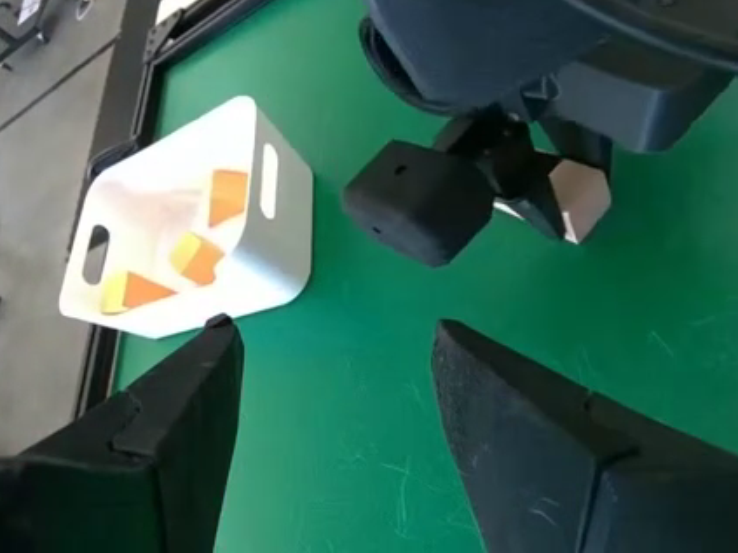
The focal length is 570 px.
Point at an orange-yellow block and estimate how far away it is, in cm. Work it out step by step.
Pixel: (231, 180)
Opposite edges: (226, 219), (229, 171)
Span in the image = √((229 - 226)² + (219 - 171)²) = 48 px
Real span ≈ 4.2 cm
Distance = focal length · real span / span in the image = 570 · 4.2 / 48 = 49.9 cm
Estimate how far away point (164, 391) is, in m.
0.074
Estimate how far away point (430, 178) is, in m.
0.226
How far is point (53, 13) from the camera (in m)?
4.504
